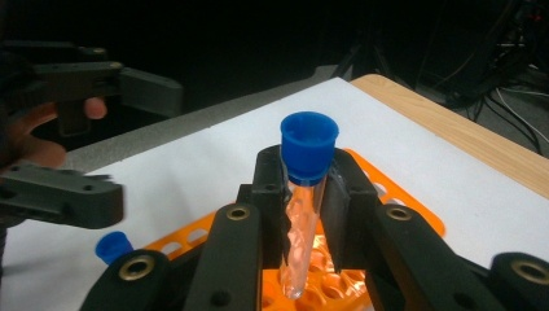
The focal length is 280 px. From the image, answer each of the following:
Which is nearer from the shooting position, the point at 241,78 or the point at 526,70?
the point at 241,78

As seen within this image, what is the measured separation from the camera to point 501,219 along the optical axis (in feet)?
0.93

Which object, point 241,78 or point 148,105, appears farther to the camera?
point 241,78

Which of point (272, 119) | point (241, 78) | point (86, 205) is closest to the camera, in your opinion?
point (86, 205)

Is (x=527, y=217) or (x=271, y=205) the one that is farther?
(x=527, y=217)

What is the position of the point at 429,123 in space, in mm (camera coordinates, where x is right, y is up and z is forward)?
(238, 48, 429)

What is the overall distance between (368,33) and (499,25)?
0.51 meters

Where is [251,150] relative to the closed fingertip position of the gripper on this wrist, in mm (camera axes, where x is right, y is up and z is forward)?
(-38, 12, 264)

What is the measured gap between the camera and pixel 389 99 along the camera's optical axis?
48.2 cm

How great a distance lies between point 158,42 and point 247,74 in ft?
1.35

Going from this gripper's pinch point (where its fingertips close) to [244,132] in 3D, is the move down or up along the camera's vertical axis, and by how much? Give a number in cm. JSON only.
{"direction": "up", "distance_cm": 3.8}

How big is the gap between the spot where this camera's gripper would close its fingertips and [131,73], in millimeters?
141

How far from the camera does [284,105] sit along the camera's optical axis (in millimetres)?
448

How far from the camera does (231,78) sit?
1260 millimetres

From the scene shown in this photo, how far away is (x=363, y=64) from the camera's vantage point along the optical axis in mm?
1445

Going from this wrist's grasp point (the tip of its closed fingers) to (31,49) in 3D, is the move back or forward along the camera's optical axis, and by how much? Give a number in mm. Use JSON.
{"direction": "forward", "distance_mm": 52}

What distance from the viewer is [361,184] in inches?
2.91

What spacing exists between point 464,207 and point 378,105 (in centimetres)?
19.8

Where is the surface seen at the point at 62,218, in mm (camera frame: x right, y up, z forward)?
(-82, -25, 108)

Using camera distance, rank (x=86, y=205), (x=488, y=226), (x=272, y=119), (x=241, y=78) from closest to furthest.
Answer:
(x=86, y=205) → (x=488, y=226) → (x=272, y=119) → (x=241, y=78)

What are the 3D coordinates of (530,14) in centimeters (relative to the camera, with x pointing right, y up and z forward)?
(132.8, 72.5, 145.5)

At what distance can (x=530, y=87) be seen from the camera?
156.0 centimetres

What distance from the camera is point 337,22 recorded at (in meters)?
1.37

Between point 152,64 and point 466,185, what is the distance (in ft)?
3.50

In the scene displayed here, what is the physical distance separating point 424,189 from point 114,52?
3.419 feet

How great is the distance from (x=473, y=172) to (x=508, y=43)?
1509 millimetres

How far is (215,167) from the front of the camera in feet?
1.17
